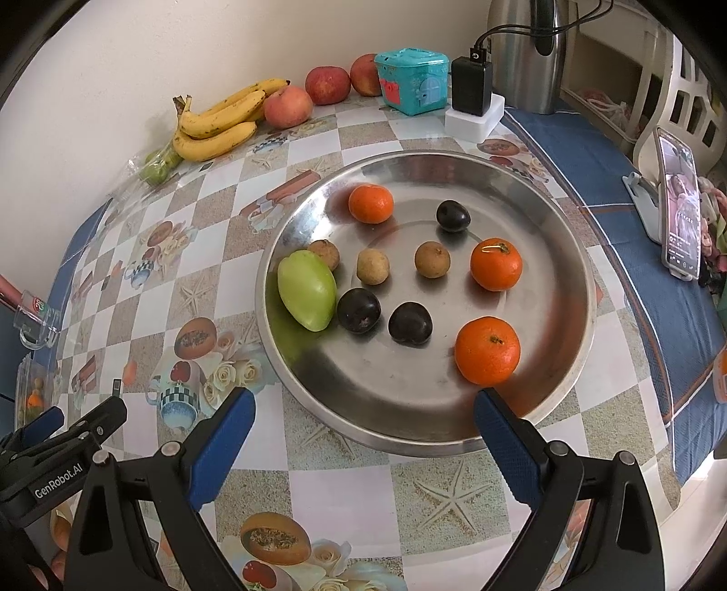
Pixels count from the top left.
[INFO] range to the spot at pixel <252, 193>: 11.0 in
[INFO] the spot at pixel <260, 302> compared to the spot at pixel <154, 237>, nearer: the spot at pixel <260, 302>
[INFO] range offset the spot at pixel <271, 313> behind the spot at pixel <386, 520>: 1.6 in
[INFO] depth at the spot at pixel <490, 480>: 5.2 in
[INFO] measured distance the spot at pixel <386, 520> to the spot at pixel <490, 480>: 2.6 in
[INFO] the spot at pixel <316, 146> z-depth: 11.6 in
